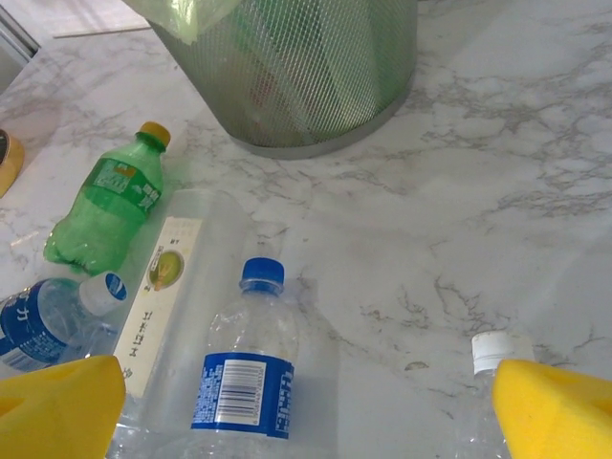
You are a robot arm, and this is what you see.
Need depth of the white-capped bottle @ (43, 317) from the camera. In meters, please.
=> 0.271 m.
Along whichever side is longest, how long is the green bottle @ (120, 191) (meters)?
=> 0.157 m.
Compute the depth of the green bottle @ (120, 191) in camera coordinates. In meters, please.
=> 0.329 m.
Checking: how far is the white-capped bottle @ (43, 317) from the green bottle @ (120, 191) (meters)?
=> 0.117 m.
